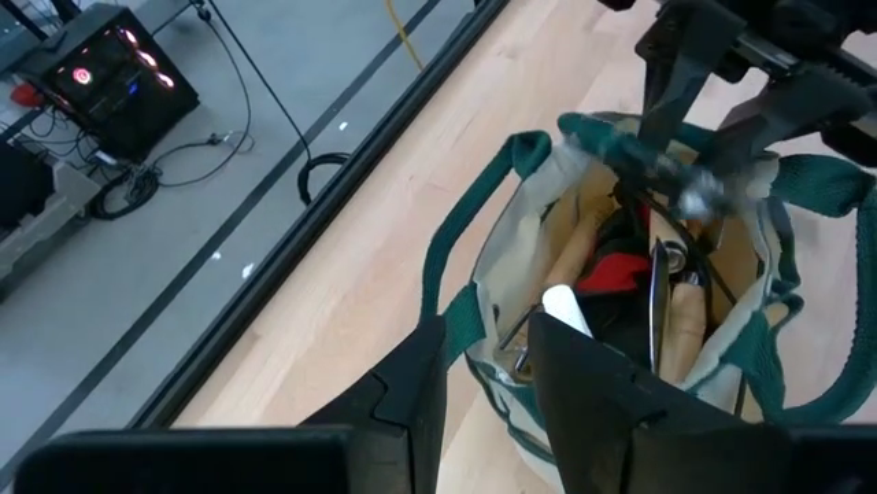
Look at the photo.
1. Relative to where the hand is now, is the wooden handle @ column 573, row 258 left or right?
Right.
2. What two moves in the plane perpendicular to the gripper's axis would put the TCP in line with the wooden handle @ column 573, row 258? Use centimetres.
Right: 6 cm / down: 3 cm.
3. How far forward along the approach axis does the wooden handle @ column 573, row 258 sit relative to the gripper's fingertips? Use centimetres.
12 cm.
